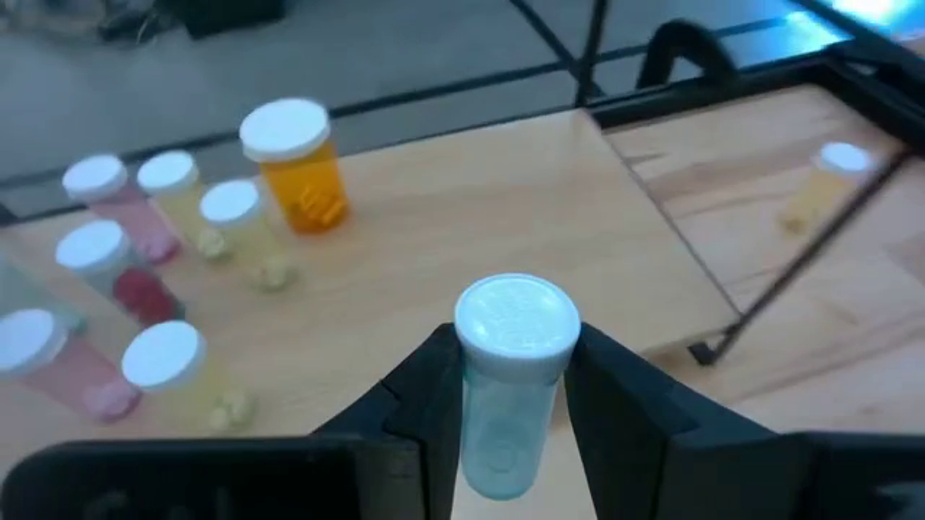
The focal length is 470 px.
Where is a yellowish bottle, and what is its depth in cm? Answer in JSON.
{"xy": [233, 208], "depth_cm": 21.5}
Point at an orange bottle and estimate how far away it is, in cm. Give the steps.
Position in the image: (284, 132)
Endpoints: (278, 100), (307, 231)
Apparent size = sqrt((307 - 278)^2 + (231 - 100)^2) = 134 px
True size ≈ 7.5 cm
Distance = focal length * true size / apparent size = 470 * 7.5 / 134 = 26.3 cm
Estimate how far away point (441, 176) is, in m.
0.32
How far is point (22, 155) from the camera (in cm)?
166.7
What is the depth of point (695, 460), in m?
0.05
